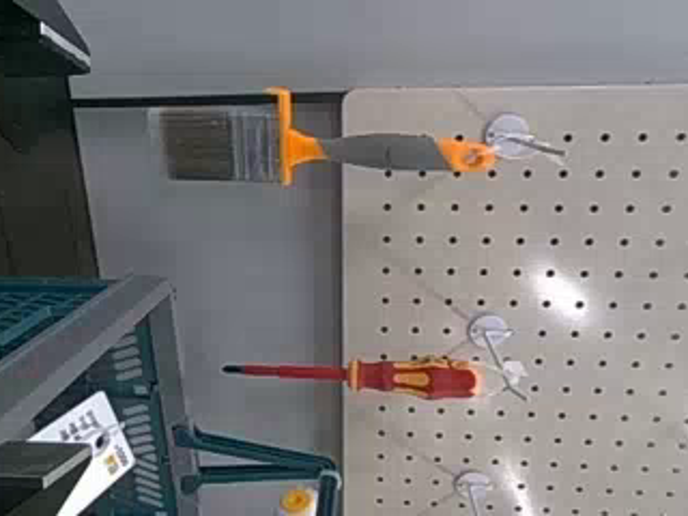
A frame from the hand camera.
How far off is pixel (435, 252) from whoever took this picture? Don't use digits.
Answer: forty-two centimetres
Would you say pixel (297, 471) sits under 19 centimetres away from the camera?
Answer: nope
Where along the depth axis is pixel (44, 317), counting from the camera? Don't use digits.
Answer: twenty-six centimetres
